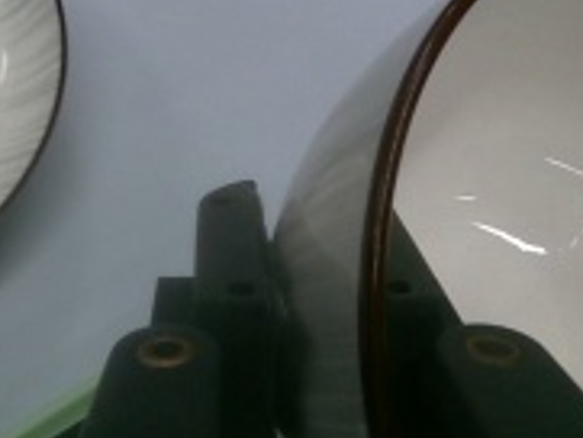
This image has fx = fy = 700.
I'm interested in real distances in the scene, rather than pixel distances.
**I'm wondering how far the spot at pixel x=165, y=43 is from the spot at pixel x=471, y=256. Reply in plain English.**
The distance of the spot at pixel x=471, y=256 from the spot at pixel x=165, y=43 is about 0.161 meters.

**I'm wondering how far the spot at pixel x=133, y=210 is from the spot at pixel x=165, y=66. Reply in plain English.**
The distance of the spot at pixel x=165, y=66 from the spot at pixel x=133, y=210 is about 0.060 meters.

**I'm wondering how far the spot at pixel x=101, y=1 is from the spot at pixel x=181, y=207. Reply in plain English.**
The distance of the spot at pixel x=181, y=207 from the spot at pixel x=101, y=1 is about 0.084 meters.

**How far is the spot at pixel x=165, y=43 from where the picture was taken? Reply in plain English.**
The spot at pixel x=165, y=43 has a depth from the camera of 0.253 meters.

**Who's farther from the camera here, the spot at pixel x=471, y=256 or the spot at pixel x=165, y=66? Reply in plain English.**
Of the spot at pixel x=471, y=256 and the spot at pixel x=165, y=66, the camera is farther from the spot at pixel x=165, y=66.

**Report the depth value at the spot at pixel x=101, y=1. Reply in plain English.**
The spot at pixel x=101, y=1 has a depth from the camera of 0.247 meters.

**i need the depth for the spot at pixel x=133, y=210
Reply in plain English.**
The z-distance from the camera to the spot at pixel x=133, y=210 is 0.223 meters.

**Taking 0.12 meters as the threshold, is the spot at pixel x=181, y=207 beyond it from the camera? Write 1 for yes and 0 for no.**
1

